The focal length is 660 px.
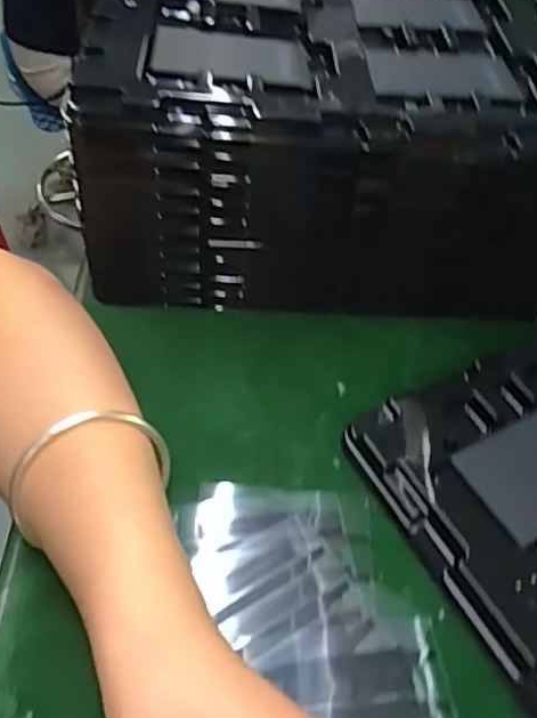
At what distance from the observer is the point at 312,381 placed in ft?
1.211

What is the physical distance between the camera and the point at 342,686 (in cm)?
27.4

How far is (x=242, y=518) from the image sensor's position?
0.315m

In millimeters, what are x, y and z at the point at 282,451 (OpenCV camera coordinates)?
(7, 47, 341)

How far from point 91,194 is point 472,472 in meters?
0.231

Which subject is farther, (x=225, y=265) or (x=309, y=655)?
(x=225, y=265)

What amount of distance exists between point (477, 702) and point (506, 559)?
0.058m

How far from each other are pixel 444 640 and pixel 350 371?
14.6 cm

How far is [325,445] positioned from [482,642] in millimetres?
114

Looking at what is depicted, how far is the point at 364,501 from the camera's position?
32.7 centimetres

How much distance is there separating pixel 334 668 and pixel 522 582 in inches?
3.44

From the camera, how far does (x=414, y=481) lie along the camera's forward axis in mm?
316

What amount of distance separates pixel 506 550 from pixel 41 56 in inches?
40.35

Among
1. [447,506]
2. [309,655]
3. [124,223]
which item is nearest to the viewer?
[309,655]

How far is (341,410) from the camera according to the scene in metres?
0.359

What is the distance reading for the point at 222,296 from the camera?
15.45 inches

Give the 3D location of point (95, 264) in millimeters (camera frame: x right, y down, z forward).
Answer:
(-95, -52, 364)

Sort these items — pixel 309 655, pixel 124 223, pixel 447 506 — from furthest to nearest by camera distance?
1. pixel 124 223
2. pixel 447 506
3. pixel 309 655

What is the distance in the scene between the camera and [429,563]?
305 mm

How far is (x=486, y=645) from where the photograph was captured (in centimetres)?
28.7

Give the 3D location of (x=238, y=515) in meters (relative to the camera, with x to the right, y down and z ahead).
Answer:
(-0.014, 0.073, 0.316)

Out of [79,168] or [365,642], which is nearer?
[365,642]

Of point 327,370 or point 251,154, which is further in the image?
point 327,370
